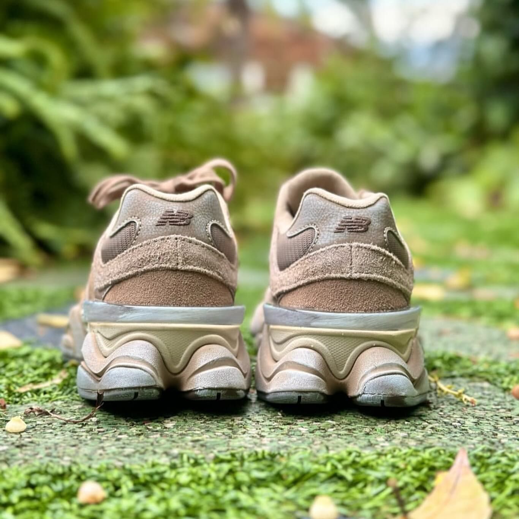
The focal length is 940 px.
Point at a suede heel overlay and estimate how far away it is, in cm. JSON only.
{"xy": [165, 260], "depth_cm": 50.7}
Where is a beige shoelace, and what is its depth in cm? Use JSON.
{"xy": [168, 185], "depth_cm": 57.3}
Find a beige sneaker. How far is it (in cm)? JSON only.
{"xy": [161, 293], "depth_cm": 50.6}
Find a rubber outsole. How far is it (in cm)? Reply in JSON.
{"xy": [162, 356], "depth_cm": 49.7}
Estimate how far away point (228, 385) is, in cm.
49.1
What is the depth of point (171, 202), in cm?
51.8
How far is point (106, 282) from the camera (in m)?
0.516
